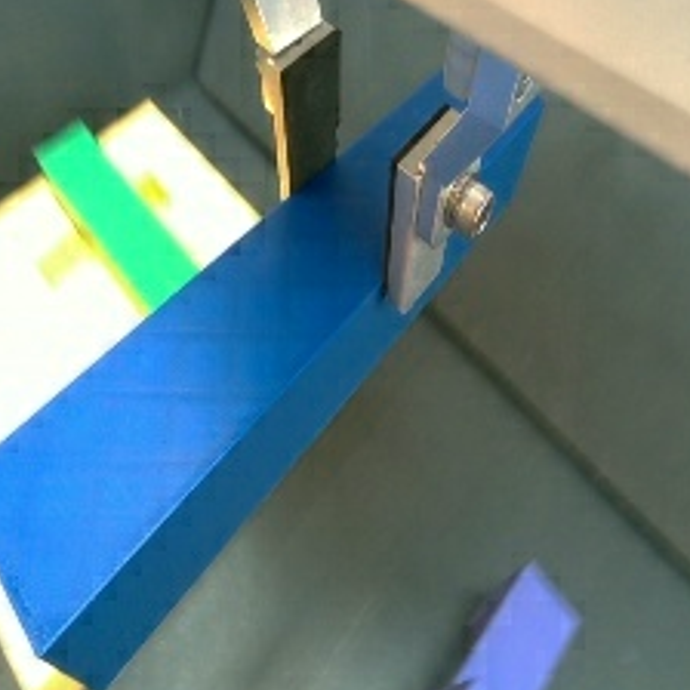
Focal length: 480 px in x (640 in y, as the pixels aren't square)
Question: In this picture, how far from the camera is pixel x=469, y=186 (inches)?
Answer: 4.7 inches

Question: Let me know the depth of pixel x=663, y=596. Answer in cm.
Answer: 32.1 centimetres

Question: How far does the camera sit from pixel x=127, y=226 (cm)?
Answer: 30.4 centimetres

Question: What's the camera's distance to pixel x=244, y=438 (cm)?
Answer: 12.0 centimetres

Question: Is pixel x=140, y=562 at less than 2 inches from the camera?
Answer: Nope

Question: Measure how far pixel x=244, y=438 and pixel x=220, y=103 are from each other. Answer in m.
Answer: 0.418 metres

